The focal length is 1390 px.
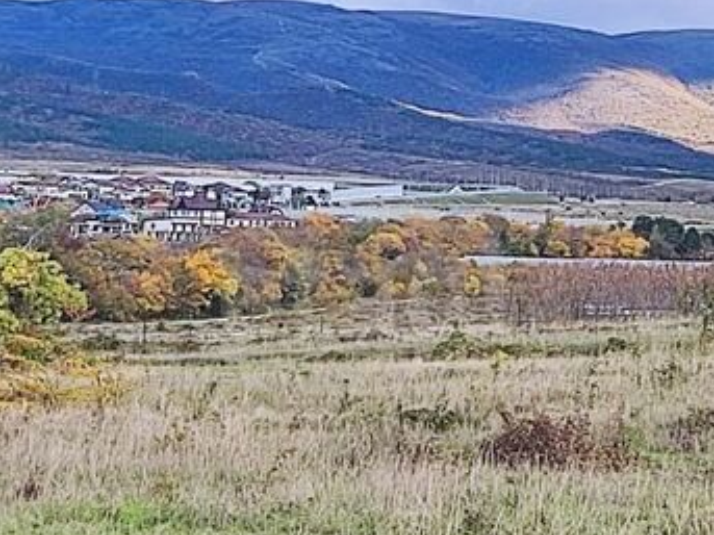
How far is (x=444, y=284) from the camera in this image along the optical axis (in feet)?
230

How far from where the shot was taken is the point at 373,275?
241 feet

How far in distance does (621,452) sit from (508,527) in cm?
311

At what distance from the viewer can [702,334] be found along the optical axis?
28.8 m

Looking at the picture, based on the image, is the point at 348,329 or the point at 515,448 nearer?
the point at 515,448

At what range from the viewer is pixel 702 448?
11.9m

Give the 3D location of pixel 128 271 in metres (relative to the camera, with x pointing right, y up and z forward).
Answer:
(-10.38, -0.19, 63.29)

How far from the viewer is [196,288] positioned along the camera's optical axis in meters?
63.5

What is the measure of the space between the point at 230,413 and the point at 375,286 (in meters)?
57.4

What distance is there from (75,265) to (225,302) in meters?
8.01

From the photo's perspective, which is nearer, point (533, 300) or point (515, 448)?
point (515, 448)

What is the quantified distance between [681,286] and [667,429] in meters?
42.0

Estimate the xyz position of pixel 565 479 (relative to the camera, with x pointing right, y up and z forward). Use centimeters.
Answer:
(148, -151, 984)

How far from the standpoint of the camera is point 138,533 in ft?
28.2

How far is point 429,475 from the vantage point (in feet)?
32.0

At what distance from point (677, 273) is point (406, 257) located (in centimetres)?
2077

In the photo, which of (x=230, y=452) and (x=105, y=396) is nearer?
(x=230, y=452)

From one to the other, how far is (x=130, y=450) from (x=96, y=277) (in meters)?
49.0

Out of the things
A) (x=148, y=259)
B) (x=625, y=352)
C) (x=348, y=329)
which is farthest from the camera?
(x=148, y=259)

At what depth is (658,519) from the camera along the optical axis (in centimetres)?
864

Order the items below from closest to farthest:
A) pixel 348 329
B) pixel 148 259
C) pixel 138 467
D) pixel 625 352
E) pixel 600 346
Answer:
1. pixel 138 467
2. pixel 625 352
3. pixel 600 346
4. pixel 348 329
5. pixel 148 259

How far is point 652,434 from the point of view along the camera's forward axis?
12.6 meters

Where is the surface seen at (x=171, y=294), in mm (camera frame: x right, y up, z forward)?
(-8301, -1218, 62502)
